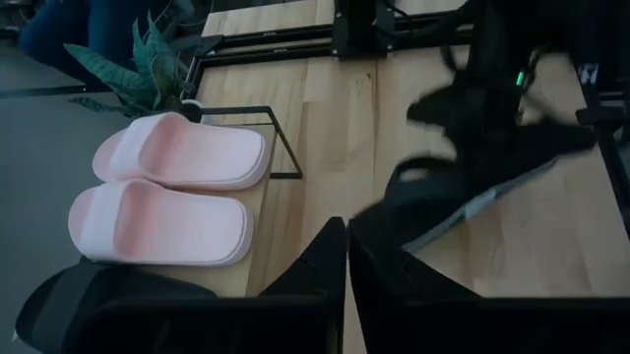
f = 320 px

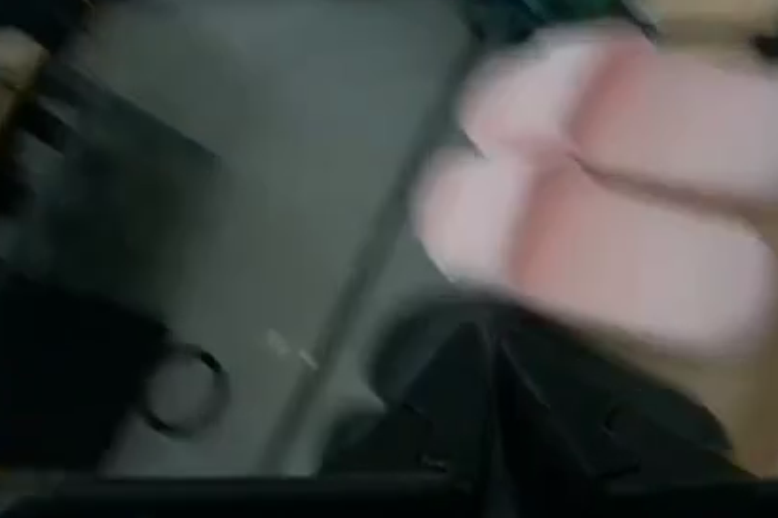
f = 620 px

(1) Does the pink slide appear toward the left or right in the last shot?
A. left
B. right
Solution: B
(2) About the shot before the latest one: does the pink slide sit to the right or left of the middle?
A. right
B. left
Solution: B
